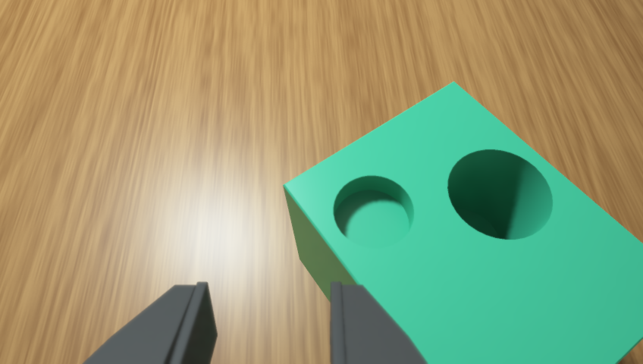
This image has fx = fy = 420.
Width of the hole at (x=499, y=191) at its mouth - 3.1 cm
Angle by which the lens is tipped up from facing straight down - 29 deg
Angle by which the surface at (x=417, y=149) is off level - 0 deg
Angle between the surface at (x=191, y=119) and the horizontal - 0 deg
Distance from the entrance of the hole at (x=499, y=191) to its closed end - 4.4 cm
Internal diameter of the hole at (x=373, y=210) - 2.4 cm
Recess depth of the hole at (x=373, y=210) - 1.0 cm
